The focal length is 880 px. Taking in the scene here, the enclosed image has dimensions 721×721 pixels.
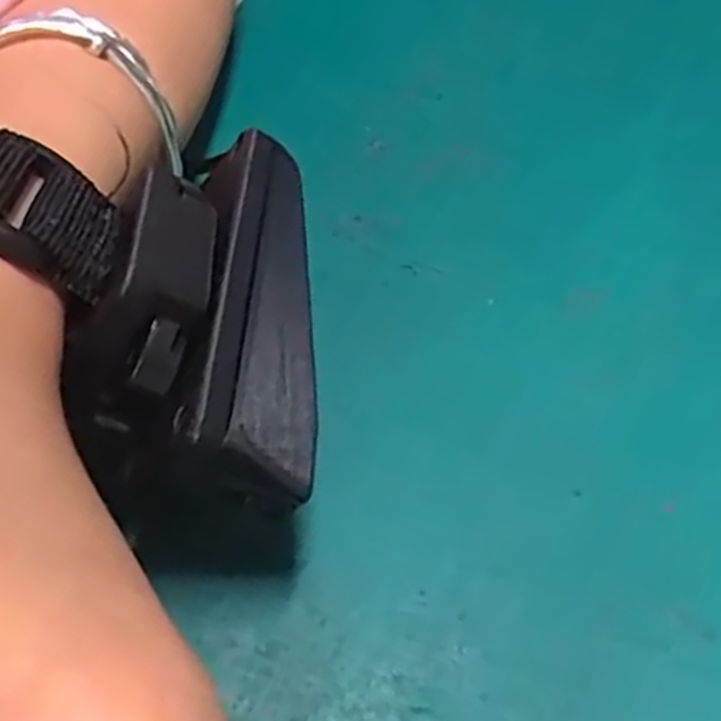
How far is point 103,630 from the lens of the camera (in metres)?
0.111

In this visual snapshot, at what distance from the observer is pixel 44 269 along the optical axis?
13.6 centimetres

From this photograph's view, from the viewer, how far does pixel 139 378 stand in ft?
0.462

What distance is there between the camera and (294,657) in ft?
0.574

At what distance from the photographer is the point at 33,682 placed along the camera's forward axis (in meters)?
0.105

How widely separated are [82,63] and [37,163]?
0.172 feet

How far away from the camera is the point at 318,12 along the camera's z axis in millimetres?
499

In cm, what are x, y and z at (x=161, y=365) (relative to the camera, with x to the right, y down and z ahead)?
(-3.3, 0.1, 14.2)

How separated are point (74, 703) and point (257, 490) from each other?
4.9 cm

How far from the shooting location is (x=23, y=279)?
13.3cm

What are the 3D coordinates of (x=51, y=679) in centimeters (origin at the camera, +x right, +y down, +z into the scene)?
(-3.7, 3.8, 10.6)

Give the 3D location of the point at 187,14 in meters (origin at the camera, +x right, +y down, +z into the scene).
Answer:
(-0.045, -0.089, 0.219)

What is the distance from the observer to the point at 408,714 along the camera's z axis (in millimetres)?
170

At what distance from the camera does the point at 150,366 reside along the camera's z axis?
142mm
